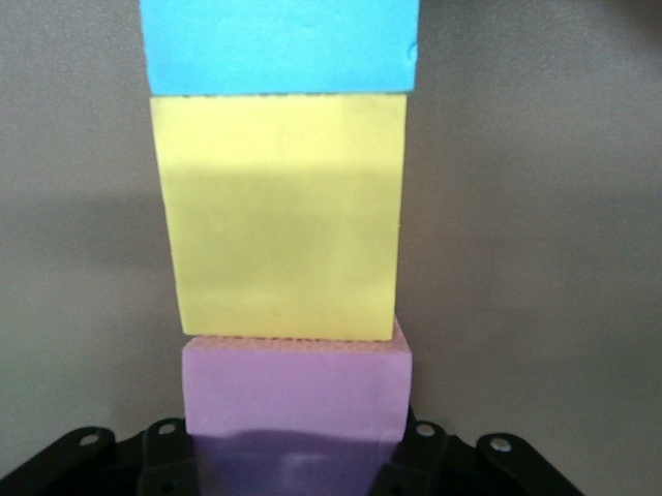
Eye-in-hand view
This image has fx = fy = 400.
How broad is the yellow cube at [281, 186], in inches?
Maybe 2.3 in.
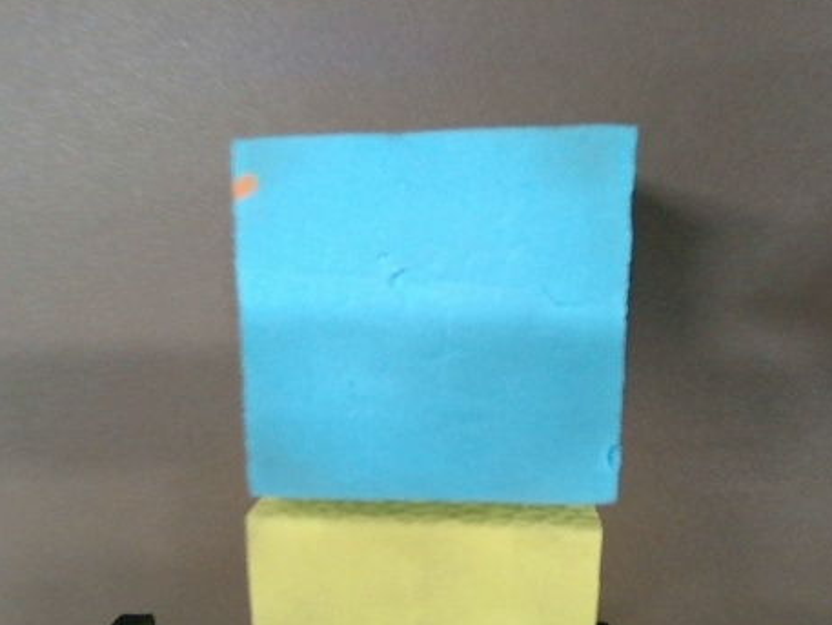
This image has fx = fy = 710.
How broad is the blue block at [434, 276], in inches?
Maybe 2.3 in.
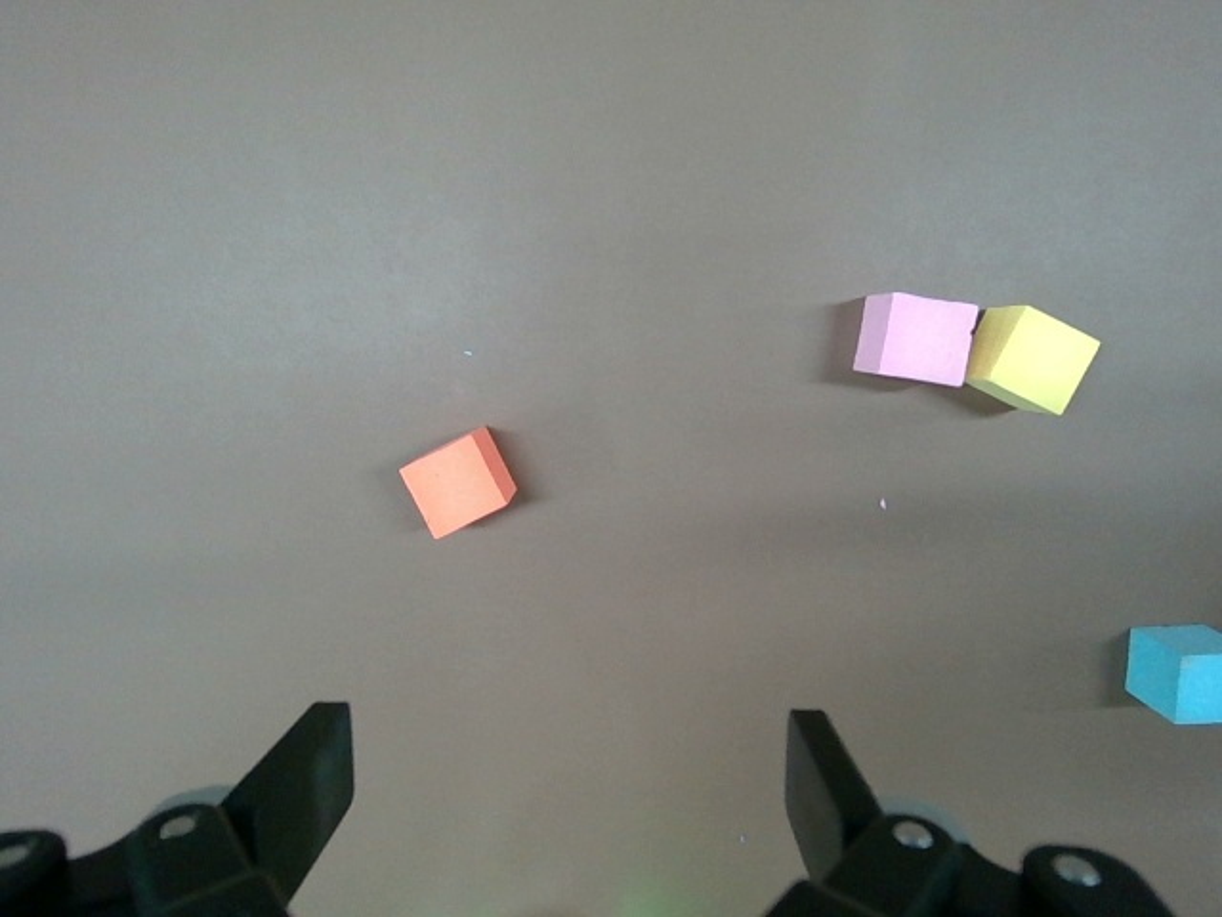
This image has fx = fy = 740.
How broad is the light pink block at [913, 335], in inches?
Maybe 3.1 in.
